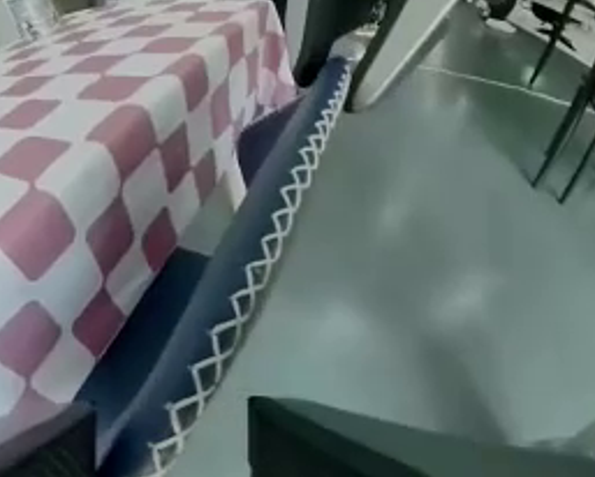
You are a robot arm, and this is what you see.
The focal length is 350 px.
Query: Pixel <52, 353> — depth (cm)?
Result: 28.0 cm
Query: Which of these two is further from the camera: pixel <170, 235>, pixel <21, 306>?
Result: Pixel <170, 235>
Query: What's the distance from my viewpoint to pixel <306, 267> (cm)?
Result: 113.7 cm
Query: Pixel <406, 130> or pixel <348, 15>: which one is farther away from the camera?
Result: Pixel <406, 130>
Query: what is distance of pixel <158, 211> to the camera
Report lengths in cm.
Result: 41.5 cm
